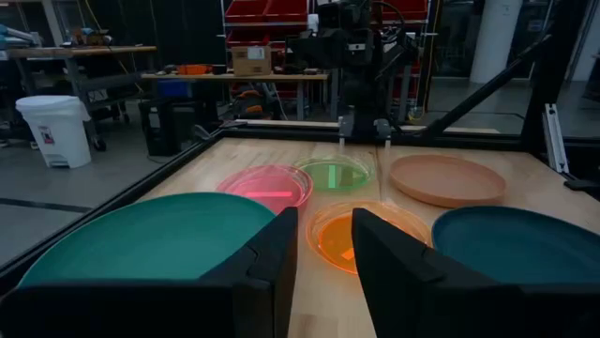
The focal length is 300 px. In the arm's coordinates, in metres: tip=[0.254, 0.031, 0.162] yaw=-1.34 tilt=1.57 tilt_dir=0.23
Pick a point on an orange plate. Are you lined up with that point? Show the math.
Orange plate: pixel (330, 224)
Spot straight below the gripper: below the image
Error right in the image ≈ 0.031 m
Error up in the image ≈ 0.274 m
Image right, in the arm's axes = (cos(yaw), sin(yaw)) = (cos(-1.34), sin(-1.34)) = (0.229, -0.973)
Image up, in the arm's axes = (-sin(yaw), cos(yaw)) = (0.973, 0.229)
Move = error right × image right + error up × image up = 0.031 × (0.229, -0.973) + 0.274 × (0.973, 0.229) = (0.274, 0.033) m
Goal = tip + move = (0.254, 0.031) + (0.274, 0.033) = (0.528, 0.064) m
Distance to move = √(0.274² + 0.033²) = 0.276 m
Lined up (within 0.02 m)? 0.276 ≥ 0.02, so no
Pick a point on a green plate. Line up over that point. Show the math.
Green plate: pixel (167, 238)
Spot straight below the gripper: below the image
Error right in the image ≈ -0.178 m
Error up in the image ≈ 0.234 m
Image right, in the arm's axes = (cos(yaw), sin(yaw)) = (cos(-1.34), sin(-1.34)) = (0.229, -0.973)
Image up, in the arm's axes = (-sin(yaw), cos(yaw)) = (0.973, 0.229)
Move = error right × image right + error up × image up = -0.178 × (0.229, -0.973) + 0.234 × (0.973, 0.229) = (0.187, 0.227) m
Goal = tip + move = (0.254, 0.031) + (0.187, 0.227) = (0.441, 0.258) m
Distance to move = √(0.187² + 0.227²) = 0.294 m
Lined up already (within 0.02 m)? 0.294 ≥ 0.02, so no
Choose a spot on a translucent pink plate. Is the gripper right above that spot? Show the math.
Translucent pink plate: pixel (276, 184)
Spot straight below the gripper: below the image
Error right in the image ≈ -0.054 m
Error up in the image ≈ 0.400 m
Image right, in the arm's axes = (cos(yaw), sin(yaw)) = (cos(-1.34), sin(-1.34)) = (0.229, -0.973)
Image up, in the arm's axes = (-sin(yaw), cos(yaw)) = (0.973, 0.229)
Move = error right × image right + error up × image up = -0.054 × (0.229, -0.973) + 0.400 × (0.973, 0.229) = (0.377, 0.144) m
Goal = tip + move = (0.254, 0.031) + (0.377, 0.144) = (0.631, 0.175) m
Distance to move = √(0.377² + 0.144²) = 0.404 m
Lined up (within 0.02 m)? 0.404 ≥ 0.02, so no
